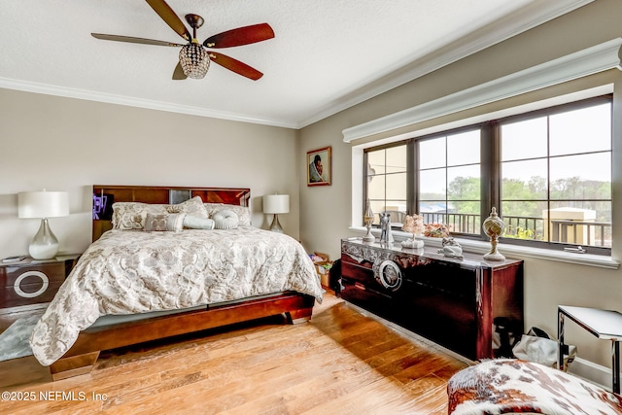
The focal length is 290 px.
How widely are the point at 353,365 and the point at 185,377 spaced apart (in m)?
1.16

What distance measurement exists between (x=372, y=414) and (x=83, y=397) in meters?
1.73

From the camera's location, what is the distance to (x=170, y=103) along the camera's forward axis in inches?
157

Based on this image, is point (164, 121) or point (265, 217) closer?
point (164, 121)

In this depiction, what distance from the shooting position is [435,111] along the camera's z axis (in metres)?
2.68

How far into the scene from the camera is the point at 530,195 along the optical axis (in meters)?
2.30

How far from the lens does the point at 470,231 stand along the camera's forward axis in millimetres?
2719

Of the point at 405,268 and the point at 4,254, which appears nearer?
the point at 405,268

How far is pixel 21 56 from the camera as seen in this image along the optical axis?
2670 mm

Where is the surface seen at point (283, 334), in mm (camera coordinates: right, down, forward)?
(-247, 1134, 2580)

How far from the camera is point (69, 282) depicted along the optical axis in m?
1.97

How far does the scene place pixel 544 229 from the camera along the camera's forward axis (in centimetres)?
223

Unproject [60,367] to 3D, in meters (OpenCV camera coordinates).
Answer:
(-1.67, 1.07, 1.93)

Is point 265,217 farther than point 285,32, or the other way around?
point 265,217

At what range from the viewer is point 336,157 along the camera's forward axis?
4133mm

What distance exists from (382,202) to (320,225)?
1.17 metres

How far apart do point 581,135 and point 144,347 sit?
145 inches

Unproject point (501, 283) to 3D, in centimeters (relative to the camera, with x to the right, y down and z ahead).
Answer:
(135, 54, 206)

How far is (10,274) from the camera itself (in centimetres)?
295

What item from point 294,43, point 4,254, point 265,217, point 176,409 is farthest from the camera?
point 265,217

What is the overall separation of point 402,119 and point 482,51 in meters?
0.86

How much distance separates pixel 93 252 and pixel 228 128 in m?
2.83

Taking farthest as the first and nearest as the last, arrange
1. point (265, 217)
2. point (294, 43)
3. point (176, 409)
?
point (265, 217), point (294, 43), point (176, 409)
